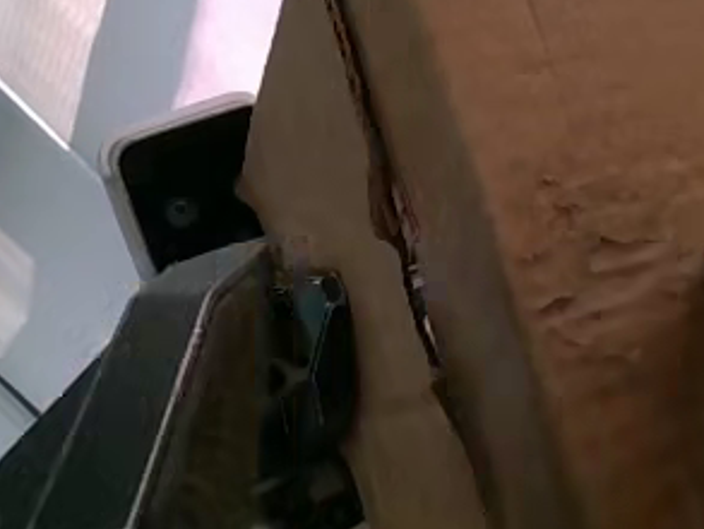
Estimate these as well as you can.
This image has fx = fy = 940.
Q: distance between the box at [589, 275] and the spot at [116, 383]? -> 47 mm
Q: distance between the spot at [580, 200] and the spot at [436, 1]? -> 25 mm
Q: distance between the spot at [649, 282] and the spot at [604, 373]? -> 11 mm
